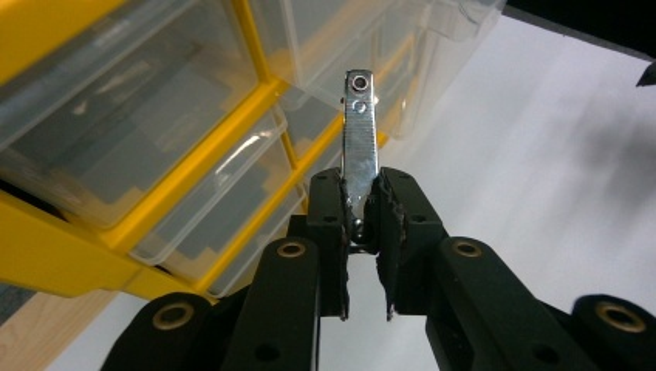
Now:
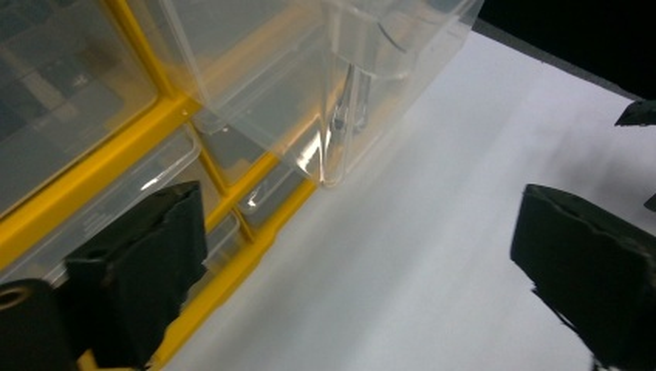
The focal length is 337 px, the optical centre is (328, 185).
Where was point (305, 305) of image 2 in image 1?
[359, 267]
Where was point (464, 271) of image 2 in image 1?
[502, 231]
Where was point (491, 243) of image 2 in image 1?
[524, 205]
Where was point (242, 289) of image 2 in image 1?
hidden
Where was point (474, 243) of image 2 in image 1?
[508, 206]
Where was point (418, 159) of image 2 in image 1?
[450, 135]
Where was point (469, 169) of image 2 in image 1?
[499, 140]
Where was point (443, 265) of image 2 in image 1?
[481, 226]
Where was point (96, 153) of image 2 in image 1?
[219, 127]
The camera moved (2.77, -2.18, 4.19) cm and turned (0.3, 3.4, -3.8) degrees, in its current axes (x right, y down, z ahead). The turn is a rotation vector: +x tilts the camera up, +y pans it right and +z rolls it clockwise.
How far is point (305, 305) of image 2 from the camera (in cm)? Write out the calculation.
Same point in image 1: (359, 267)
Lens distortion: small
With the camera's turn undone = (359, 267) rotated by (-0.3, -3.4, 3.8) degrees = (333, 270)
Parallax in y = 270 - 305 = -35 px
Pixels from centre = 270 - 185 = 85 px
Depth = (focal length * move down - pixels from centre * move ahead) / parallax = (337 * (-2.18) - 85 * 4.19) / (-35) = (-734.66 - 356.15) / (-35) = -1090.81 / (-35) = 31.2 cm
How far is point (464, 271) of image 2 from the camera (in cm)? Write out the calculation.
Same point in image 1: (502, 231)
Lens distortion: small
With the camera's turn undone = (502, 231) rotated by (-0.3, -3.4, 3.8) degrees = (474, 242)
Parallax in y = 242 - 271 = -29 px
Pixels from centre = 242 - 185 = 57 px
Depth = (focal length * move down - pixels from centre * move ahead) / parallax = (337 * (-2.18) - 57 * 4.19) / (-29) = (-734.66 - 238.83) / (-29) = -973.49 / (-29) = 33.6 cm
